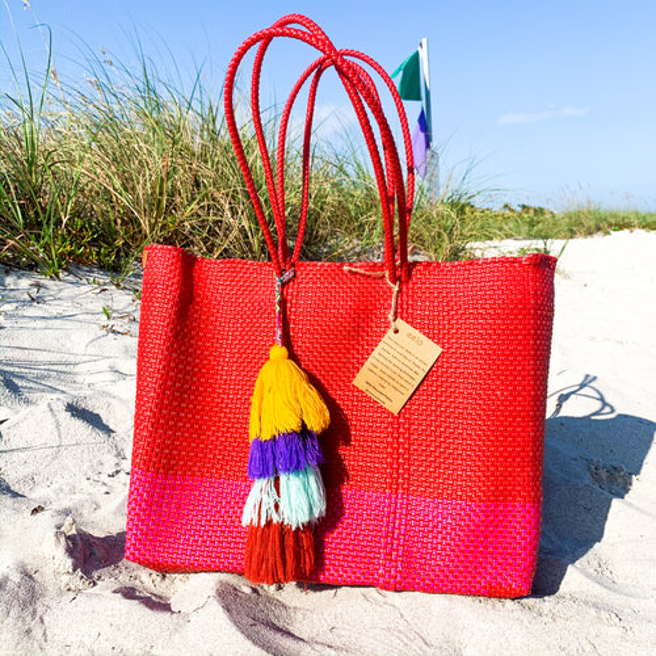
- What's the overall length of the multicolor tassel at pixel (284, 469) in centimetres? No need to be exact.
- Best guess, 30 cm.
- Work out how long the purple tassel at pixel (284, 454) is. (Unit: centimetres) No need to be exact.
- Around 7 cm, longest side.
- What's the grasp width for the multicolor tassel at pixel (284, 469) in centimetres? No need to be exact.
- Probably around 7 cm.
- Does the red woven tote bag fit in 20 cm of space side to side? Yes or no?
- no
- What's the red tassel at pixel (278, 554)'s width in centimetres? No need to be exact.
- Just about 7 cm.
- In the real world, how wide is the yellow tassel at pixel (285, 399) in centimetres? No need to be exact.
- The yellow tassel at pixel (285, 399): about 9 cm.
